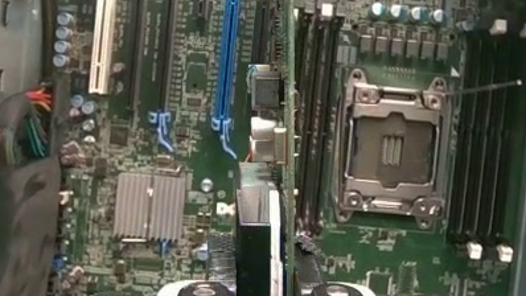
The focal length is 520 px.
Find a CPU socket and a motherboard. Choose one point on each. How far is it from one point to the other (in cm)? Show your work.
CPU socket: pixel (389, 126), depth ≈ 34.8 cm
Motherboard: pixel (401, 49), depth ≈ 34.5 cm
Offset in the image plane ≈ 5.2 cm
Depth offset = 34.8 − 34.5 = 0.3 cm
Total distance = √(offset in the image plane² + depth offset²) = √(5.2² + 0.3²) = 5.2 cm
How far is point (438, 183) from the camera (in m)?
0.349
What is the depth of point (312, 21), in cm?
34.2
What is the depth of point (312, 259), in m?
0.136
